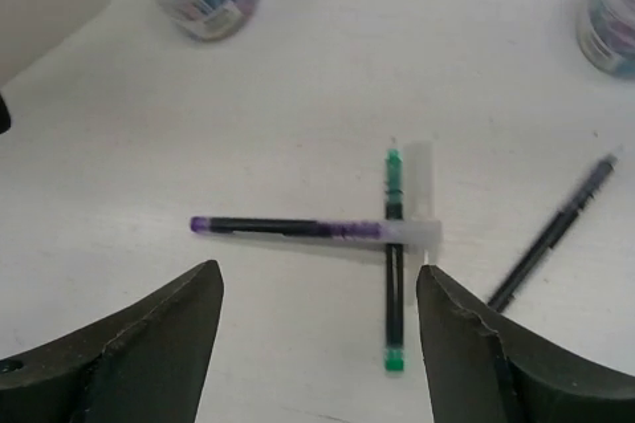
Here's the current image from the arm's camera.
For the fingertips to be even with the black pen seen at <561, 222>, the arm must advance 8 cm.
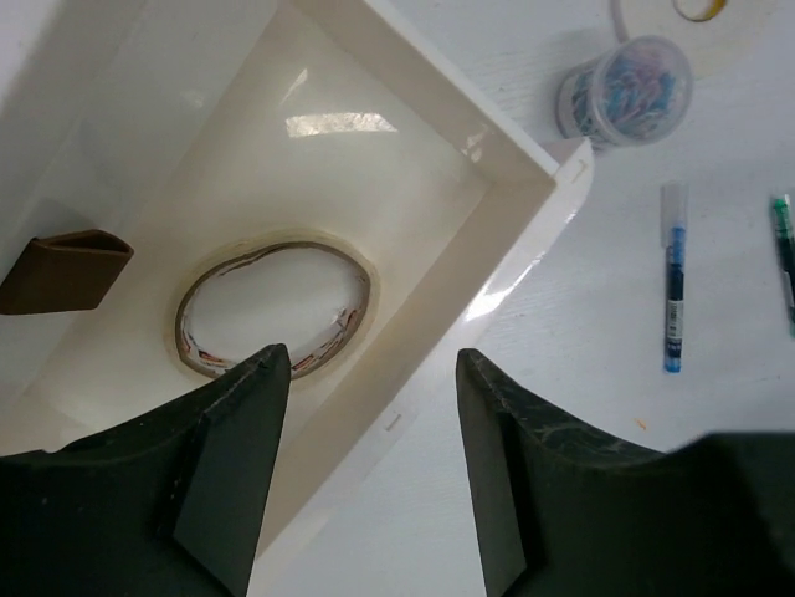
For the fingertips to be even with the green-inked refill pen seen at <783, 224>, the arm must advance 19 cm.
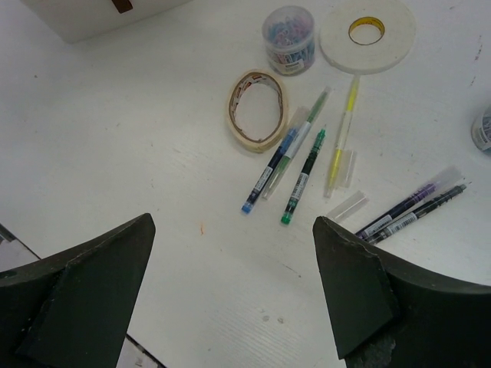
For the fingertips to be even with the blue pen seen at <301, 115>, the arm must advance 21 cm.
